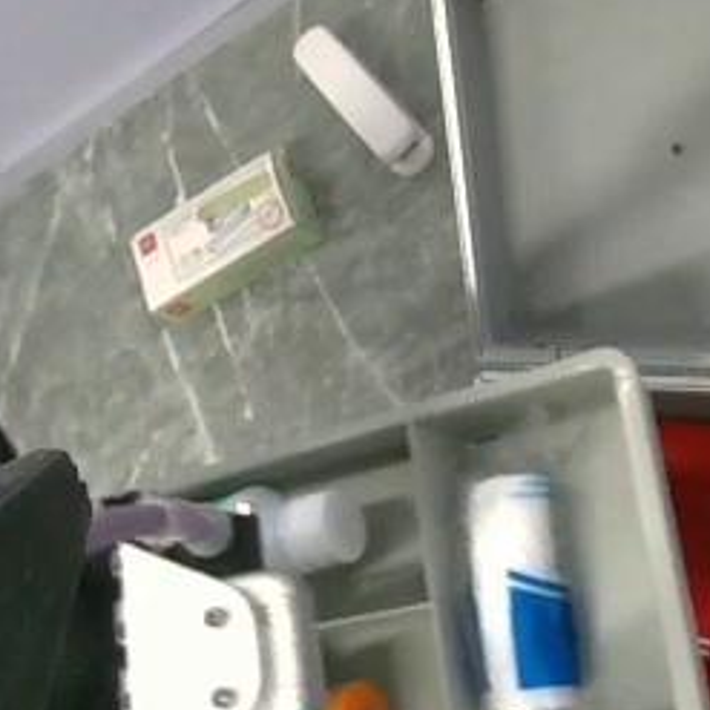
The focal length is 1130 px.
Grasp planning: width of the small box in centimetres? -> 6.1
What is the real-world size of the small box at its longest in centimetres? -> 11.8
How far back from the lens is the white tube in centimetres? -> 64.2
